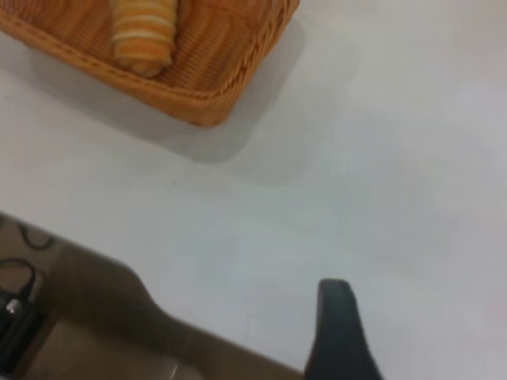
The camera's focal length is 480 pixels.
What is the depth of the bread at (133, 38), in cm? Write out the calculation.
True size ≈ 5.7 cm
Edges: (111, 38), (173, 38)
Apparent size = 173 - 111 = 62 px
Distance from the camera = focal length · true size / apparent size = 480 · 5.7 / 62 = 44.1 cm
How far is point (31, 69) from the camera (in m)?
0.486
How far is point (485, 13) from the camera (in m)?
0.550
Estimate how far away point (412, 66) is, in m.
0.516
